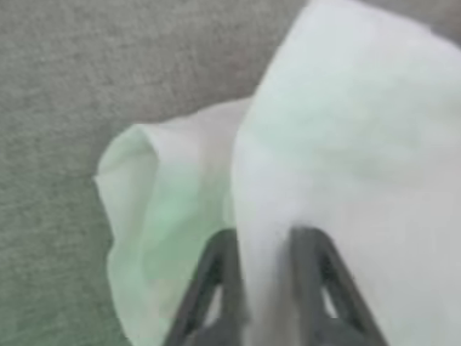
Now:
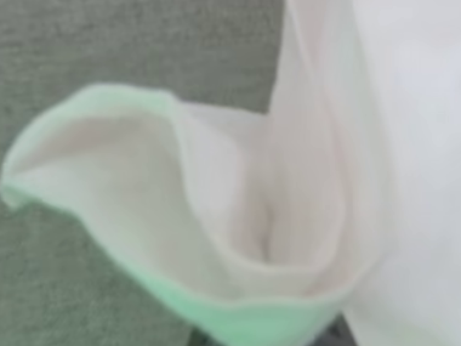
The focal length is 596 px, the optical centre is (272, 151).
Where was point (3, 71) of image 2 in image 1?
out of view
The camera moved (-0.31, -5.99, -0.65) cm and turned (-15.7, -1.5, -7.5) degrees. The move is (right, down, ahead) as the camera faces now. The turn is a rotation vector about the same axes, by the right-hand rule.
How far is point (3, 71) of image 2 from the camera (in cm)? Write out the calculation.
In image 1: out of view, so can't triangulate
Estimated depth: about 12.4 cm
